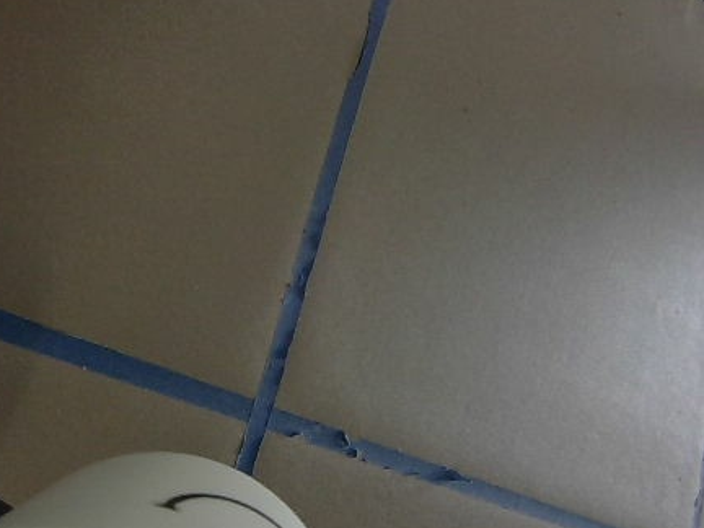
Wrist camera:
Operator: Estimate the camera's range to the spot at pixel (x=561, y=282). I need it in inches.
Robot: Around 19.0in.
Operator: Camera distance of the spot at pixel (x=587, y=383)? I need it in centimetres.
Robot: 49.4cm.
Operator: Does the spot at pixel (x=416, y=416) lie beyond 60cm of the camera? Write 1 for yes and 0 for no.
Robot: 0
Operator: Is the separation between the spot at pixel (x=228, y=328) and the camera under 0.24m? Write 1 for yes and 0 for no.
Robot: 0
